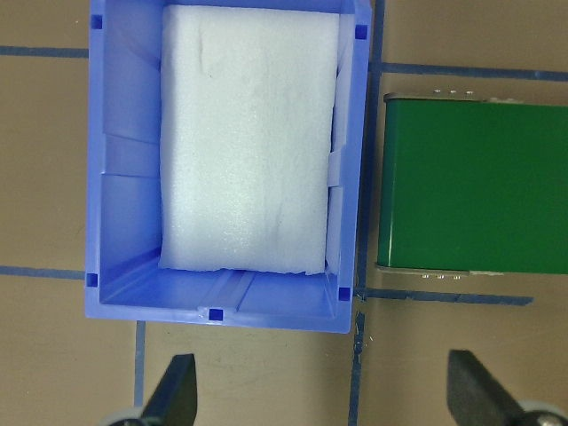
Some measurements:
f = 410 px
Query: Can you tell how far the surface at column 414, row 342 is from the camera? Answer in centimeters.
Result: 44.4 cm, roughly.
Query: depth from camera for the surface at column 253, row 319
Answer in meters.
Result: It's 0.307 m away.
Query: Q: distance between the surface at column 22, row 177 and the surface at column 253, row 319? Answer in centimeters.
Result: ~31.6 cm
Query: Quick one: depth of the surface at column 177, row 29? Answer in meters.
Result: Depth: 0.397 m.
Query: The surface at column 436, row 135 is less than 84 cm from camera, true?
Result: yes
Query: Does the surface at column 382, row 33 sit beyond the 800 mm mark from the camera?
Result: no
